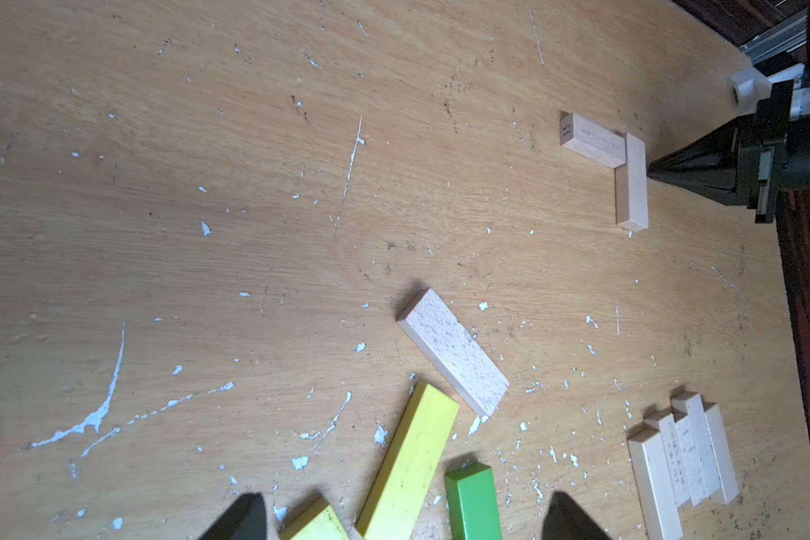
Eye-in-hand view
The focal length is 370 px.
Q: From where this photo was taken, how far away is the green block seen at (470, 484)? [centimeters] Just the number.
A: 24.3
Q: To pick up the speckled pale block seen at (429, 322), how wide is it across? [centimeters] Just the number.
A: 3.2
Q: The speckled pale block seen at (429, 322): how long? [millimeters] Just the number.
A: 91
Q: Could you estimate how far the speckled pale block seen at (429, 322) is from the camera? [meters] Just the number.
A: 0.245
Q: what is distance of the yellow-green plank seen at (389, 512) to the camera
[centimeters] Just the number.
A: 21.6
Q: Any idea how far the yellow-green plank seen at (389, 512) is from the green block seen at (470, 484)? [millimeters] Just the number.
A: 59
